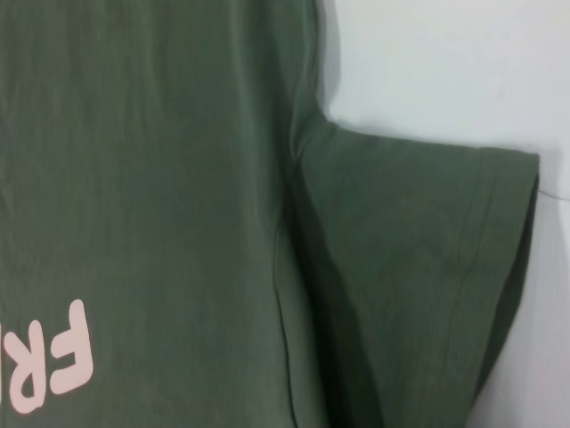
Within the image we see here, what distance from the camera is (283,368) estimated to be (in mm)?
233

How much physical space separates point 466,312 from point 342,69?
0.391 feet

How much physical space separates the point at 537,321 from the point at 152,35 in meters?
0.249

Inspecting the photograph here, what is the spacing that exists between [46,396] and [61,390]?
0.043 ft

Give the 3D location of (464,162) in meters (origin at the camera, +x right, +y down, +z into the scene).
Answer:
(0.068, -0.021, 0.211)

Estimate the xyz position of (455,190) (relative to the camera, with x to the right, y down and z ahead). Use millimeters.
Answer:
(64, -10, 211)

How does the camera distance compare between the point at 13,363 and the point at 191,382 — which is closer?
the point at 191,382

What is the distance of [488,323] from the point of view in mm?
197

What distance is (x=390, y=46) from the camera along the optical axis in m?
0.236

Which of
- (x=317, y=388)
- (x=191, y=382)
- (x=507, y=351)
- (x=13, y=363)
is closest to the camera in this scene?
(x=507, y=351)

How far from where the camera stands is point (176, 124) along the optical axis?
290 millimetres

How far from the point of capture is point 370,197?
0.751 feet

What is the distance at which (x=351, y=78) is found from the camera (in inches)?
9.55

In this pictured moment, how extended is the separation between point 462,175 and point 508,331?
0.060m

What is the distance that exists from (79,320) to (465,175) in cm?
21.8

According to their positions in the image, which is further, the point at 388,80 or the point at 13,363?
the point at 13,363

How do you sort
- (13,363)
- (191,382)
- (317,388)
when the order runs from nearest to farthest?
(317,388), (191,382), (13,363)

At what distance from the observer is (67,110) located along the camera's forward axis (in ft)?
1.113

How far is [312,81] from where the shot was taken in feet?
0.819

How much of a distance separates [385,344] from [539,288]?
6.1cm

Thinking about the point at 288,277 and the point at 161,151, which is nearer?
the point at 288,277

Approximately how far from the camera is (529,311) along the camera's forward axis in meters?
0.191

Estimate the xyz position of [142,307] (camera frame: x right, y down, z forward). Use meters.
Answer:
(-0.076, 0.047, 0.280)
